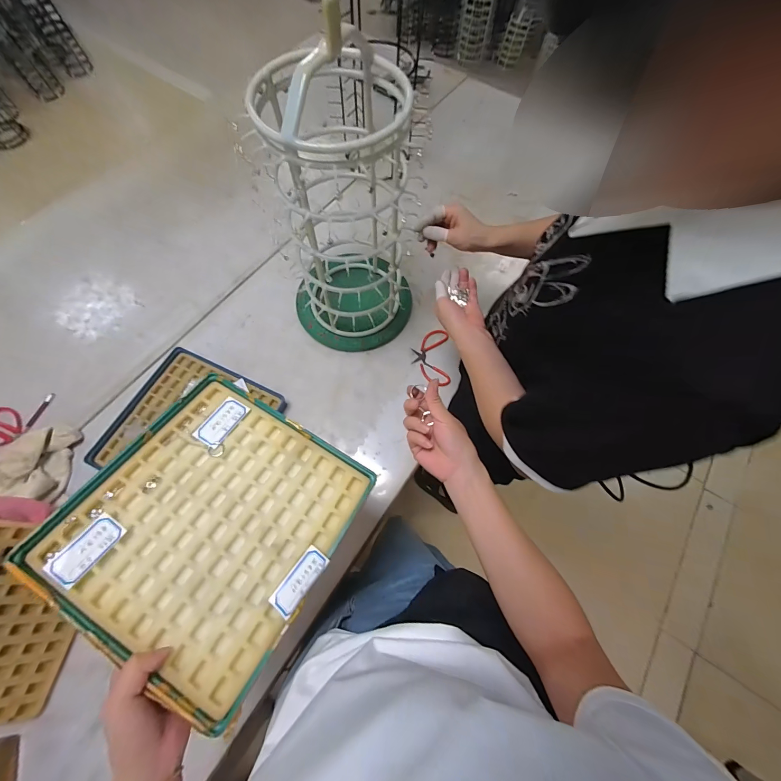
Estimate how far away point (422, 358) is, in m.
0.729
